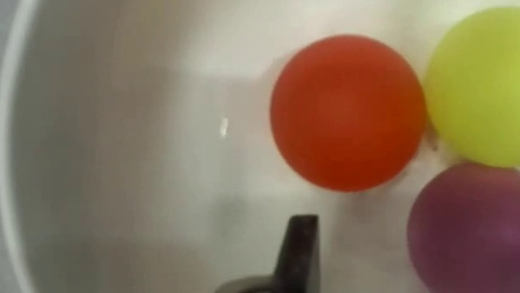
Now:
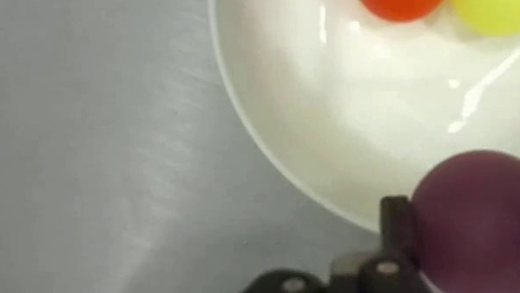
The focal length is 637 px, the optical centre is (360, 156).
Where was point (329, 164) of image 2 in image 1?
out of view
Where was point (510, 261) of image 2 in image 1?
moved
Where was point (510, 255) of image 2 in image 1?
moved
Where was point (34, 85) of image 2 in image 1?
out of view
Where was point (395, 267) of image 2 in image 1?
on the gripper
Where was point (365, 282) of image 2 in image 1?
on the gripper
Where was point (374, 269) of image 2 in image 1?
on the gripper
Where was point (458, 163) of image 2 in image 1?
moved
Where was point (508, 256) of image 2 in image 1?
moved
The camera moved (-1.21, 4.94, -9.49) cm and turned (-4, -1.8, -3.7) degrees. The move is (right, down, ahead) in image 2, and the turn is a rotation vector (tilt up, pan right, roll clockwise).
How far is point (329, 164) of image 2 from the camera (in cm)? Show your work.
Same point in image 1: out of view, so can't triangulate
Estimated depth ≈ 25.5 cm
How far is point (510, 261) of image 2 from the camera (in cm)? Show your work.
Same point in image 1: it moved, so can't triangulate
Estimated depth ≈ 14.7 cm
